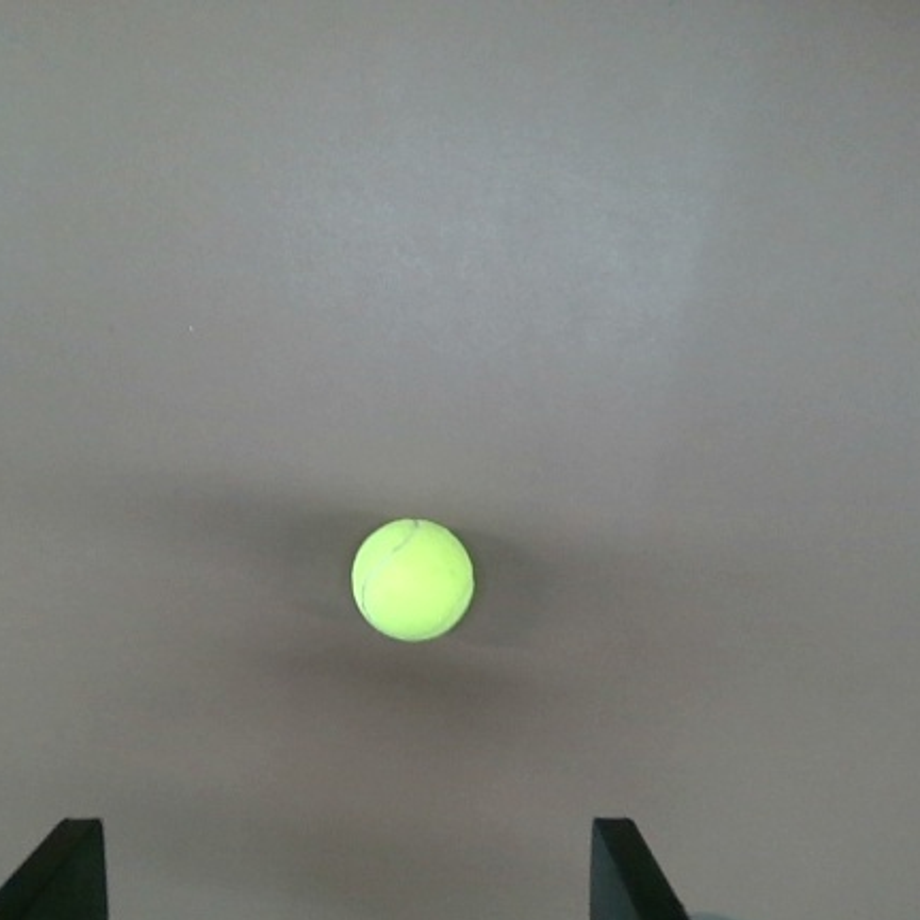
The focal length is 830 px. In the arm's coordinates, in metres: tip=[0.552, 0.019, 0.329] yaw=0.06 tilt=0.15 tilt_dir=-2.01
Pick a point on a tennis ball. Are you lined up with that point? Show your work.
Tennis ball: at (412, 569)
Going straight down, the gripper lands at: (422, 518)
Gap right in the picture ≈ -0.004 m
Gap up in the picture ≈ -0.023 m
Picture right, in the arm's axes = (cos(yaw), sin(yaw)) = (cos(0.06), sin(0.06)) = (0.998, 0.060)
Picture up, in the arm's axes = (-sin(yaw), cos(yaw)) = (-0.060, 0.998)
Move = gap right * picture right + gap up * picture up = -0.004 * (0.998, 0.060) + (-0.023) * (-0.060, 0.998) = (-0.003, -0.023) m
Goal = tip + move = (0.552, 0.019) + (-0.003, -0.023) = (0.549, -0.004) m
Distance to move = sqrt((-0.003)^2 + (-0.023)^2) = 0.023 m
Lined up (within 0.02 m)? 0.023 >= 0.02, so no
